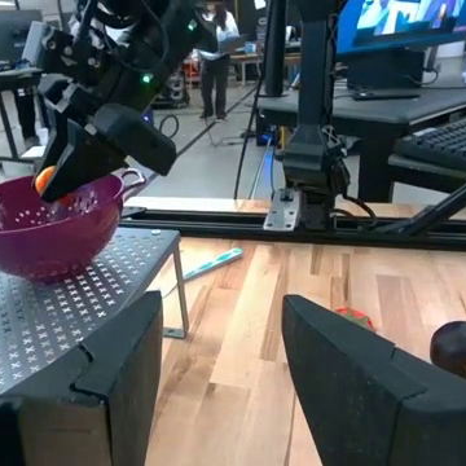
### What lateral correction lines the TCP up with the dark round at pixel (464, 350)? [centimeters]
Right: 24.4 centimeters.

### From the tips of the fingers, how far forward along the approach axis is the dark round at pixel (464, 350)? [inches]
8.9 inches.

